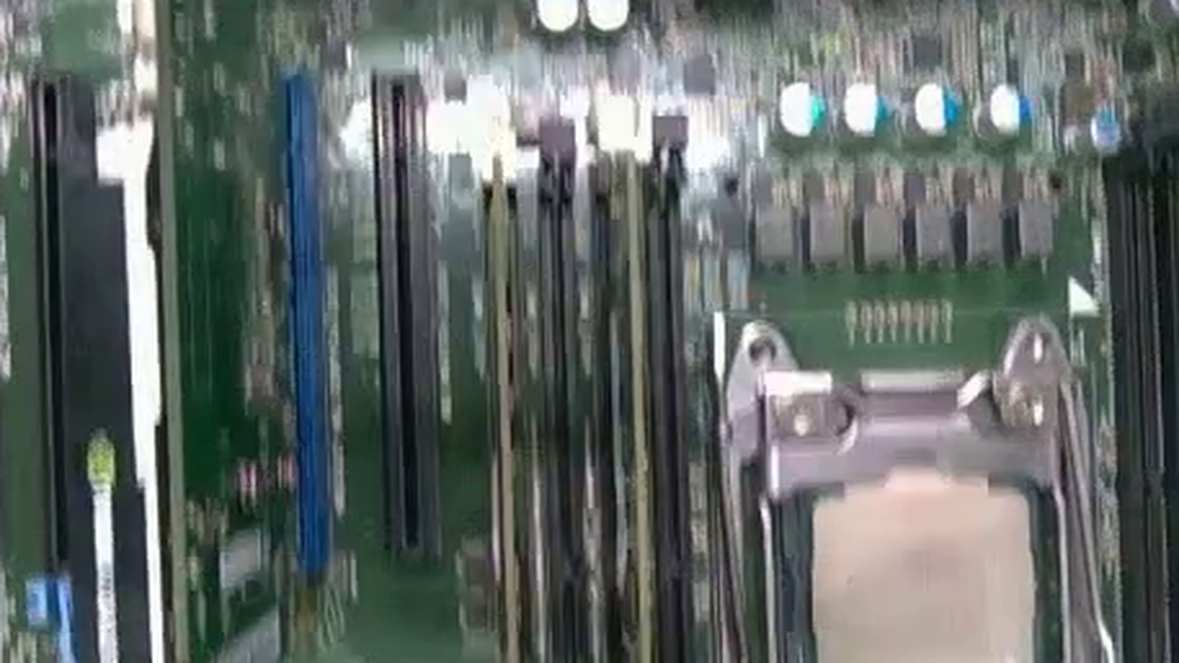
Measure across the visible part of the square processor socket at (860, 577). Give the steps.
True size ~ 7.4 cm
Edge pixels: (725, 579), (1096, 574)
Size in pixels = sqrt((1096 - 725)**2 + (579 - 574)**2) = 371 px
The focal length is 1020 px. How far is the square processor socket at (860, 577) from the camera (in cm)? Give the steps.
Depth = focal length * true size / size in pixels = 1020 * 7.4 / 371 = 20.3 cm
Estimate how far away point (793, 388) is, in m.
0.196
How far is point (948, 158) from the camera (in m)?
0.202
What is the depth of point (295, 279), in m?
0.184
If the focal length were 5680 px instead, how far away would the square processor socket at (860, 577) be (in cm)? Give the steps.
Depth = focal length * true size / size in pixels = 5680 * 7.4 / 371 = 113.3 cm
